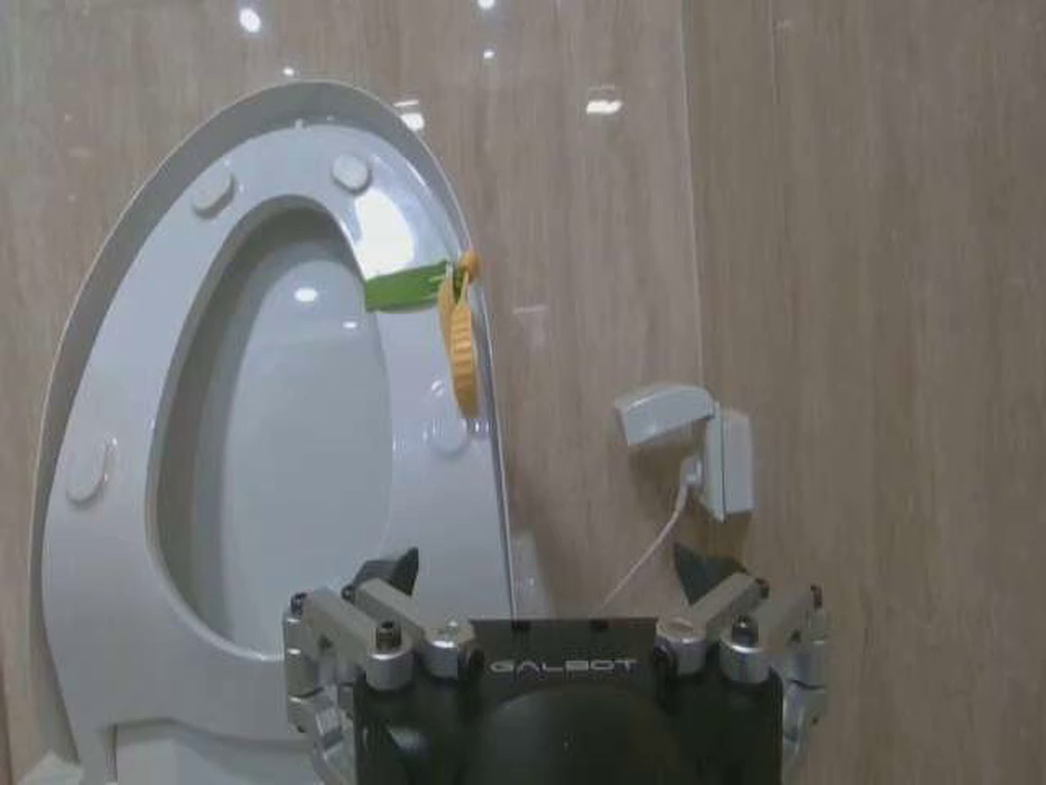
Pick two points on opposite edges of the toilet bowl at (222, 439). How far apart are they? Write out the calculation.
Real span ≈ 37.5 cm
Edge pixels: (41, 456), (493, 415)
Apparent span = √((493 − 41)² + (456 − 415)²) = 454 px
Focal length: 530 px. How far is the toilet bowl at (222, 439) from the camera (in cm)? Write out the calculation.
Depth = focal length × real span ÷ apparent span = 530 × 37.5 ÷ 454 = 43.8 cm
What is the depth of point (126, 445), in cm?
42.2
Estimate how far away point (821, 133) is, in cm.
45.3
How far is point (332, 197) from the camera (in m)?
0.480
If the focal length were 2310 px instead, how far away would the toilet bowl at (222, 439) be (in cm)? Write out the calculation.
Depth = focal length × real span ÷ apparent span = 2310 × 37.5 ÷ 454 = 190.8 cm
